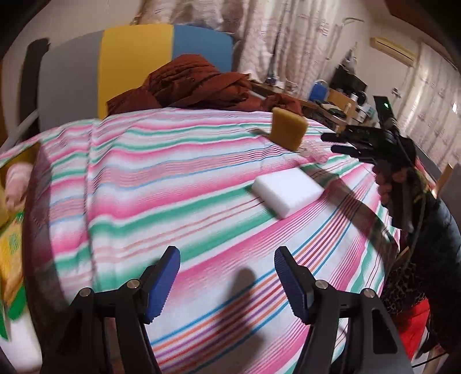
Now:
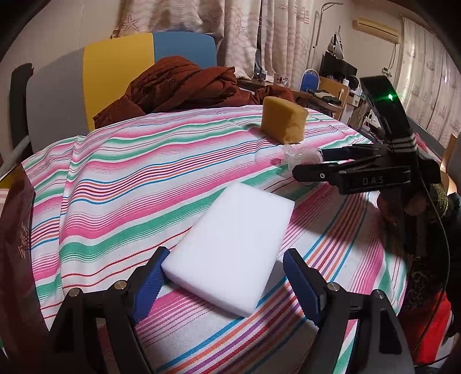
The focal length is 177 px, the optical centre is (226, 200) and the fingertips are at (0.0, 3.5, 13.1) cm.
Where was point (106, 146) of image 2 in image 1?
[126, 134]
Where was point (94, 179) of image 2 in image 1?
[118, 165]
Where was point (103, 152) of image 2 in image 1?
[124, 141]
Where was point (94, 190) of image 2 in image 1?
[120, 175]
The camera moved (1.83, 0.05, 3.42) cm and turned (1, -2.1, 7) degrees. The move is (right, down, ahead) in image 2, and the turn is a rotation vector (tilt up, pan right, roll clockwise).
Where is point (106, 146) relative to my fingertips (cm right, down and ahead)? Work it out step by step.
Same point in image 1: (126, 134)
Lens distortion: too large to triangulate
Estimated depth ≈ 20.4 cm
Right of the camera ≈ -17.4 cm
Down from the camera ≈ -7.9 cm
From the fingertips = (right, down, depth) − fingertips = (-17.4, -7.9, 20.4) − (0.0, 3.5, 13.1) = (-17.4, -11.4, 7.3) cm
Would the fingertips close on that exact spot? no
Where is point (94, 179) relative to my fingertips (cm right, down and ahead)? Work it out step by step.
Same point in image 1: (118, 165)
Lens distortion: too large to triangulate
Estimated depth ≈ 15.2 cm
Right of the camera ≈ -14.4 cm
Down from the camera ≈ -2.4 cm
From the fingertips = (right, down, depth) − fingertips = (-14.4, -2.4, 15.2) − (0.0, 3.5, 13.1) = (-14.4, -5.9, 2.1) cm
Would the fingertips close on that exact spot? no
